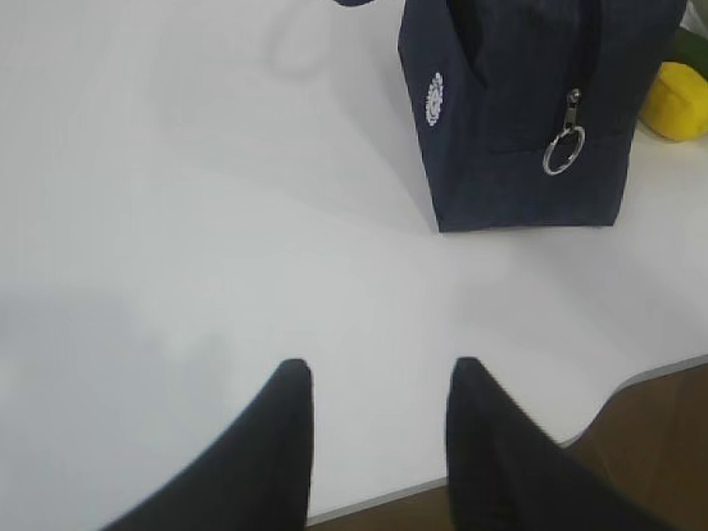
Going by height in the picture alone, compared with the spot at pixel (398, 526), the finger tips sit higher.
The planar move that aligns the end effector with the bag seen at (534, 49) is 77 mm right and 50 mm up.
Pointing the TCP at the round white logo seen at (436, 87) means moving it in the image up.
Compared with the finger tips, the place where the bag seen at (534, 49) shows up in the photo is higher.
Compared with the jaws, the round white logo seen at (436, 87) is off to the right.
